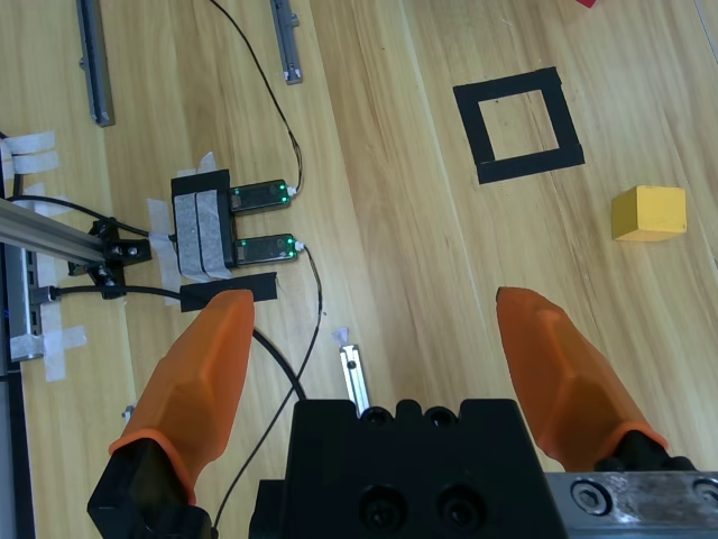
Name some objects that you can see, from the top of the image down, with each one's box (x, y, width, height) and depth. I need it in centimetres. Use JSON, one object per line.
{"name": "silver metal bracket", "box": [270, 0, 33, 84], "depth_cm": 42.4}
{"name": "silver metal bracket", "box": [77, 0, 39, 127], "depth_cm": 42.0}
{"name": "black tape square", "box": [453, 67, 131, 117], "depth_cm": 41.2}
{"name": "black tape strip", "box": [460, 67, 102, 35], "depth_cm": 42.4}
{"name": "black tape strip", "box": [453, 85, 43, 82], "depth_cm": 42.1}
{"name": "black tape strip", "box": [542, 85, 38, 63], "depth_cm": 41.8}
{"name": "black tape strip", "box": [480, 145, 104, 38], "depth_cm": 41.1}
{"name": "yellow cube", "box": [611, 185, 76, 56], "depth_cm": 36.2}
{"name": "small black circuit board", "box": [234, 234, 63, 33], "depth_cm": 39.0}
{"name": "black tape strip", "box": [180, 272, 97, 40], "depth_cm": 39.7}
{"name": "silver metal bracket", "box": [340, 345, 30, 72], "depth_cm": 38.3}
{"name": "silver metal bracket", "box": [545, 472, 173, 67], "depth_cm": 7.1}

